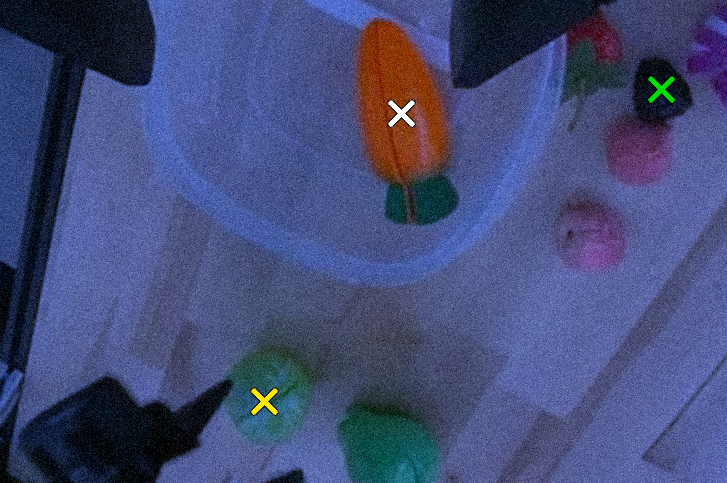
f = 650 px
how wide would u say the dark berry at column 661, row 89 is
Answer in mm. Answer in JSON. {"value_mm": 22}
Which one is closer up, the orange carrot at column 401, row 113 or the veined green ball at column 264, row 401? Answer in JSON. {"value": "orange carrot"}
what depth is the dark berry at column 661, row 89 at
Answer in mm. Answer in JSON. {"value_mm": 267}
